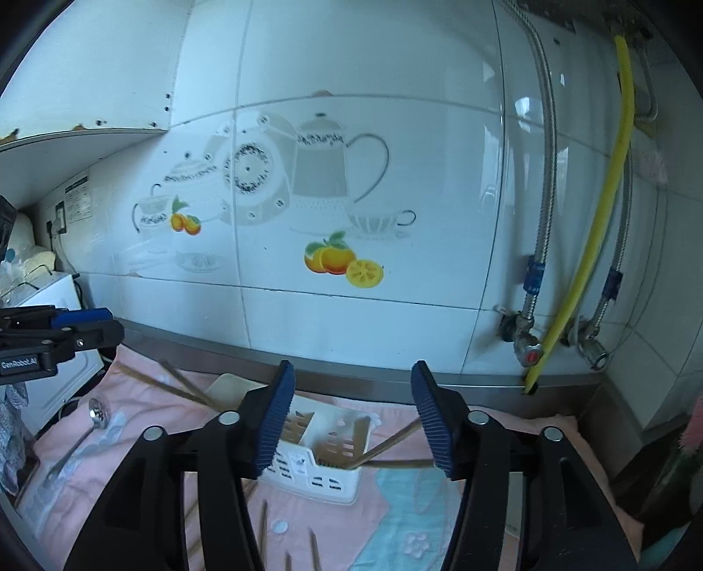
How far is the surface at (367,176) from where the picture was taken?
283 millimetres
The surface at (562,376) nearer to the lens than the surface at (465,224)? True or false?
False
Give the depth of the surface at (495,373) relative to the camera.
365 millimetres
The surface at (562,376) from the surface at (495,373), distance?
138 millimetres
Say which is more distant from the camera: the surface at (313,302) or the surface at (505,268).
The surface at (313,302)
Tell me the distance between the surface at (367,176) and the surface at (313,302).
177 millimetres
Can you tell how far the surface at (243,237) is from the camera?
335 millimetres
